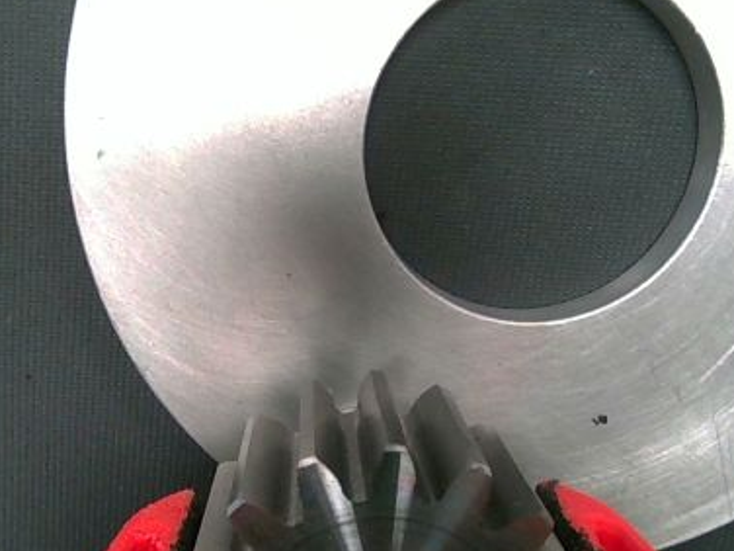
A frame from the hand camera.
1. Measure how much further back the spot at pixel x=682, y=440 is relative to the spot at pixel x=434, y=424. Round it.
3 centimetres
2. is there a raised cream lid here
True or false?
false
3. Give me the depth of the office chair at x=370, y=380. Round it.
no office chair visible
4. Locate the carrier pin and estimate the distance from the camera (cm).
no carrier pin in view
